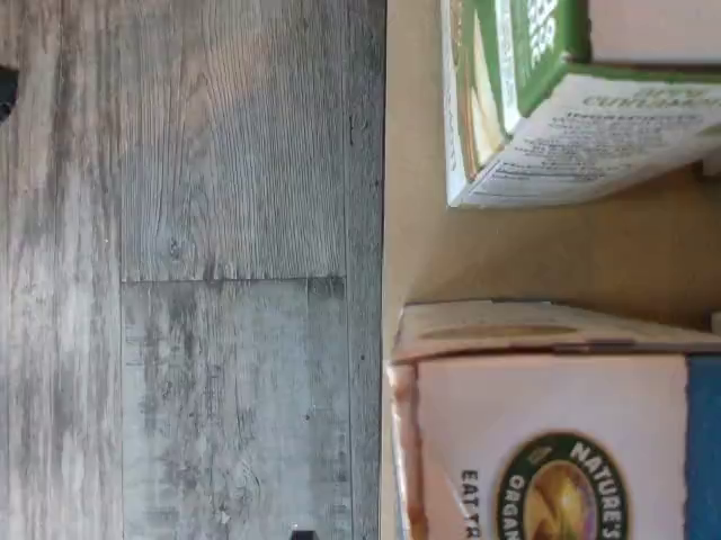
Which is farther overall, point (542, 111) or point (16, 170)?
point (16, 170)

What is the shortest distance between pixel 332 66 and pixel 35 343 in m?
0.238

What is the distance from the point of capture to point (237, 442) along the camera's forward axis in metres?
0.393

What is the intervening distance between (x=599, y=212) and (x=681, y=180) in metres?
0.038

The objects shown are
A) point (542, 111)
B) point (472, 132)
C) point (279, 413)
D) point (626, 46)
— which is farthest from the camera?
point (279, 413)

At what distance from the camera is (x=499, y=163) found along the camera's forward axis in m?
0.189

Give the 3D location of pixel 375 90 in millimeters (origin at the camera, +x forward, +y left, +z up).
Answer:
(392, -3, 110)

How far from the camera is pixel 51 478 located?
15.79 inches

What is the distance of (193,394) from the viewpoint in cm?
39.5

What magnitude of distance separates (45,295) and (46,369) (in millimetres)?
44

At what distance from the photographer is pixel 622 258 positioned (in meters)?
0.301

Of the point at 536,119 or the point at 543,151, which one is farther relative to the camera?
the point at 543,151

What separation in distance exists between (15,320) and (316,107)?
0.218 metres

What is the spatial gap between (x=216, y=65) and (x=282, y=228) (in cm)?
10.3

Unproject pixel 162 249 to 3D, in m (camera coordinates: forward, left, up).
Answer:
(0.398, 0.121, 0.019)

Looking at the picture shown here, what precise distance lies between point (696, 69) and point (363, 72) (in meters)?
0.303

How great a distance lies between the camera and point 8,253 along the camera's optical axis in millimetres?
406

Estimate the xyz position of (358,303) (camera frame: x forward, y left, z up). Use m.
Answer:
(0.390, 0.007, -0.012)

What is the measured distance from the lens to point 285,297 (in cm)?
39.3

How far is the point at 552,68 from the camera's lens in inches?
4.41

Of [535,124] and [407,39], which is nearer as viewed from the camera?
[535,124]

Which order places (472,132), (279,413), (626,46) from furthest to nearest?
(279,413), (472,132), (626,46)

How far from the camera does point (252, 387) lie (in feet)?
1.290
